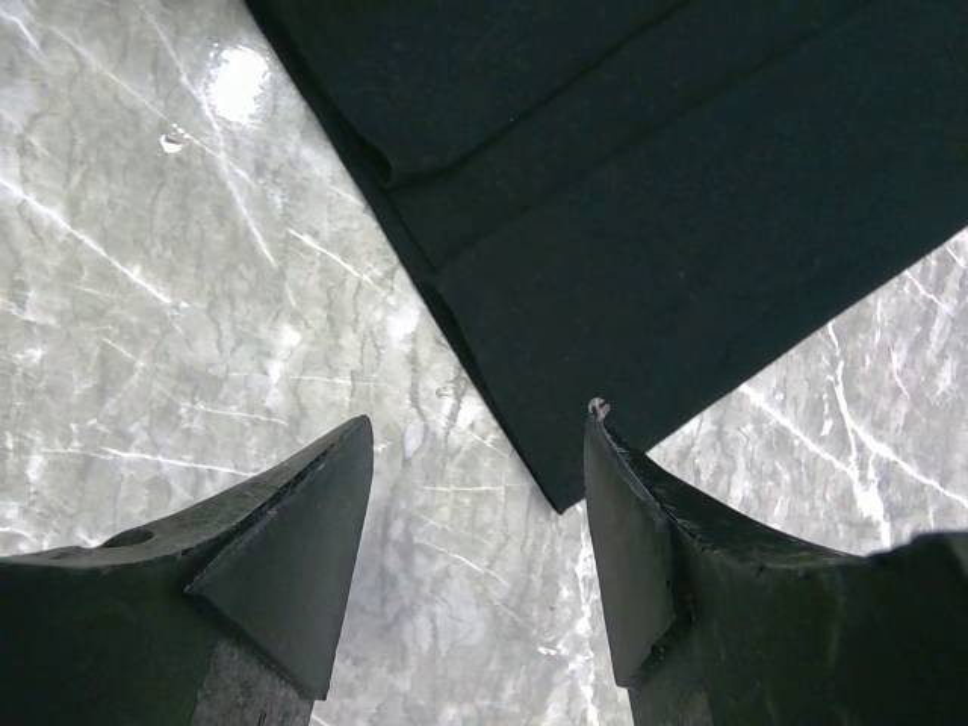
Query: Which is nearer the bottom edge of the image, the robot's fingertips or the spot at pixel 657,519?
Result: The spot at pixel 657,519 is closer to the bottom edge than the robot's fingertips.
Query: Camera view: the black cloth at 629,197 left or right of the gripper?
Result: Right, that's it.
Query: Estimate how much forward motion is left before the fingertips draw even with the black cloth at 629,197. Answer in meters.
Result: Roughly 0.132 m.
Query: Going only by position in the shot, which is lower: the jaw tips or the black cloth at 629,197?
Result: In the shot, the jaw tips appear lower than the black cloth at 629,197.
